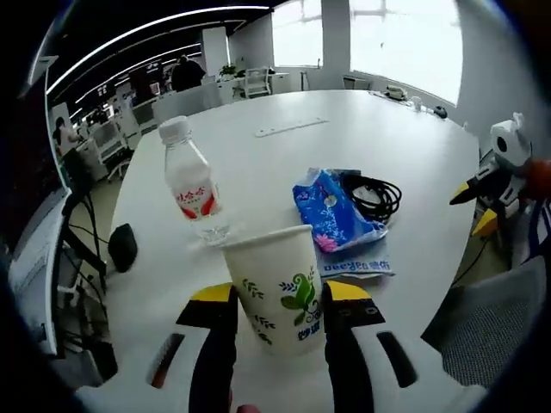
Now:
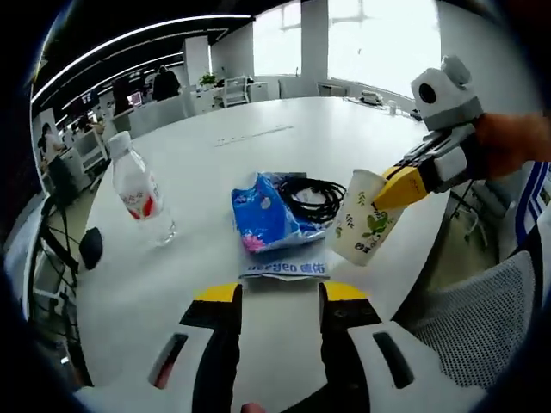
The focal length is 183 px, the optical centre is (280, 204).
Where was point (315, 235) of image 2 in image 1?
[381, 234]
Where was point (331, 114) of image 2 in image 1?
[362, 108]
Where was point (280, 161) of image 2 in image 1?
[327, 156]
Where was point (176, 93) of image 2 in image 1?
[199, 83]
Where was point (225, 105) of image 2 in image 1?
[246, 95]
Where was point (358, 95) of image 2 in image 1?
[383, 89]
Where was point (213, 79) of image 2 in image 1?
[233, 69]
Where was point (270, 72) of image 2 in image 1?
[291, 63]
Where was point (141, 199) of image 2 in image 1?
[202, 196]
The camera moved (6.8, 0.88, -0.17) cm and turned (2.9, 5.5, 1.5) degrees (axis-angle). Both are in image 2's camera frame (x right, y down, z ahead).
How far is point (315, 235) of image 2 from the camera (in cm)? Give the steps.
Match in image 1: (381, 234)
Lens distortion: too large to triangulate
Depth by eye ≈ 22.1 cm
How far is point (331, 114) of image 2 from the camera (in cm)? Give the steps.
Match in image 1: (362, 108)
Lens distortion: too large to triangulate
Depth by eye ≈ 82.5 cm
